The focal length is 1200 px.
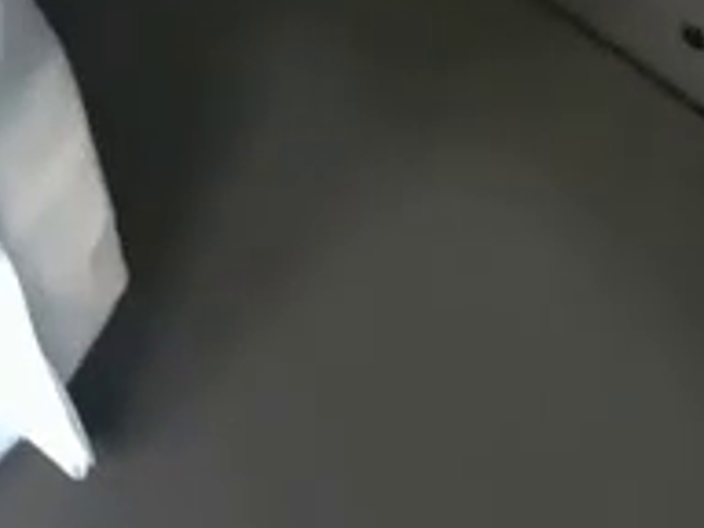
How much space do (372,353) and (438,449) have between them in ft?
0.063

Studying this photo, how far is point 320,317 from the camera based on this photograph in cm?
20.8

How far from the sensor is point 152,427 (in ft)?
0.652

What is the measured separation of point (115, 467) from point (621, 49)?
115mm

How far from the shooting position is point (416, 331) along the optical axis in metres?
0.209

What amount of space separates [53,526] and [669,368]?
105 millimetres

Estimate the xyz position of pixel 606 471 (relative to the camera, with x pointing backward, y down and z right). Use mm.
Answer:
(-205, 34, 40)

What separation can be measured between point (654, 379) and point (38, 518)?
0.104 m

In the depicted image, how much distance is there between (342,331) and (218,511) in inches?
1.45

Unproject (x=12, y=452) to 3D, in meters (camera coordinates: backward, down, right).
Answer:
(-0.196, 0.031, -0.057)

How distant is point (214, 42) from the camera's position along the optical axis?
0.733 feet

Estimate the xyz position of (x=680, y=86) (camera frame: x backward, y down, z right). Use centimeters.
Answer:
(-22.3, -3.1, 5.5)

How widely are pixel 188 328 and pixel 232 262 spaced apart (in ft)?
0.046

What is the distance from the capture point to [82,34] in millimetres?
222

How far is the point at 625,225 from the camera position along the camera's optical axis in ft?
0.716

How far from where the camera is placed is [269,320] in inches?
8.14

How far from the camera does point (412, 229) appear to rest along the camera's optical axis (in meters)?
0.215

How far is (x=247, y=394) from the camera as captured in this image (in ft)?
0.663
